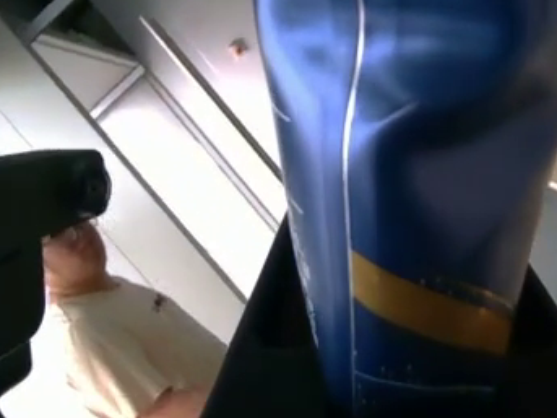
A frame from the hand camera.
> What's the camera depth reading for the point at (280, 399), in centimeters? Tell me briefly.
Somewhere near 7.1 cm.
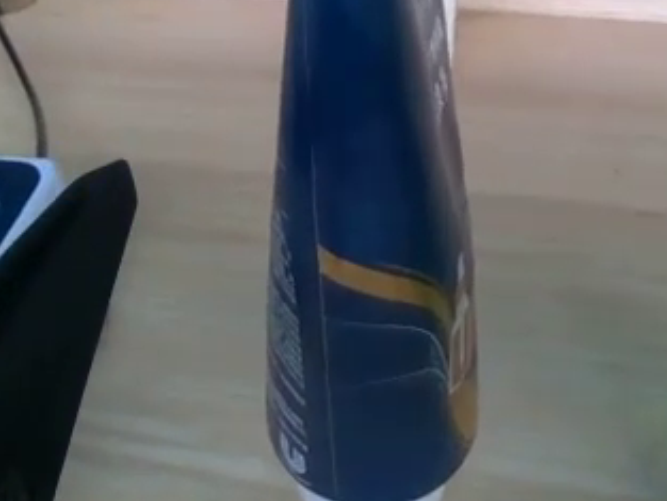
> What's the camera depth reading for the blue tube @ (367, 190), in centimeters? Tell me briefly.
Somewhere near 10.5 cm.
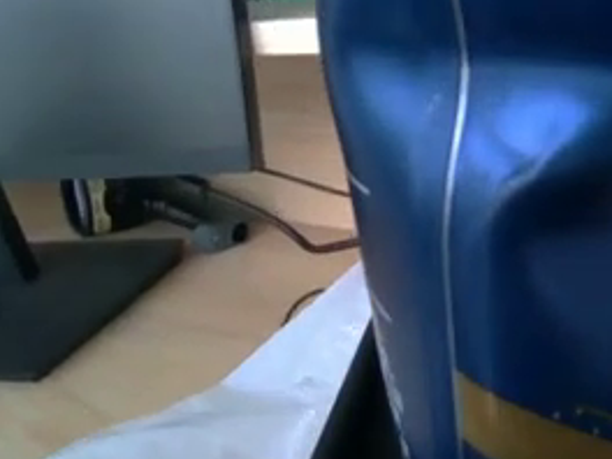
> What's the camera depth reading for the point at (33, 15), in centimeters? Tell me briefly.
Somewhere near 50.5 cm.
